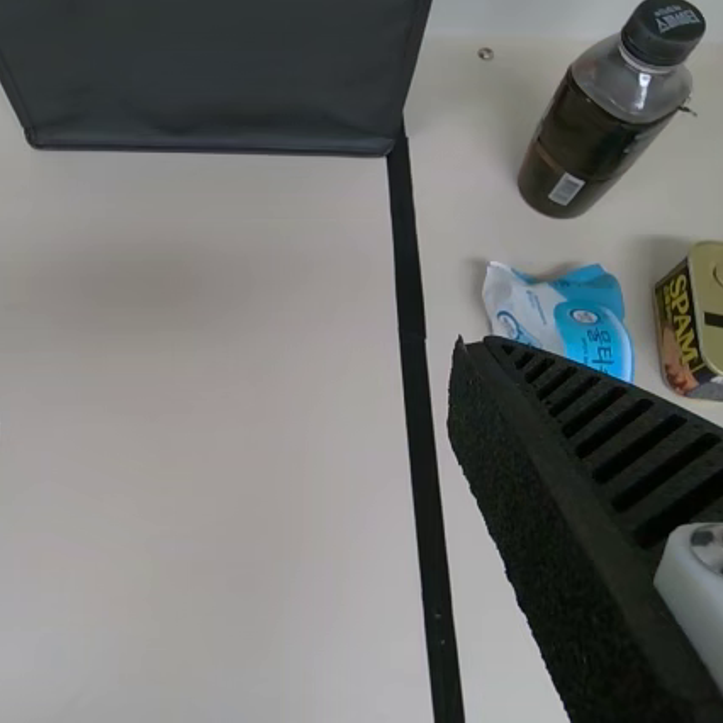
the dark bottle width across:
7.0 cm
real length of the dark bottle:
16.7 cm
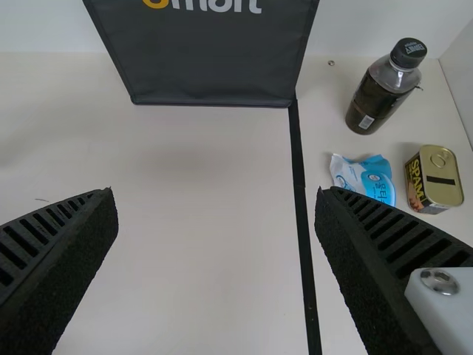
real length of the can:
10.7 cm
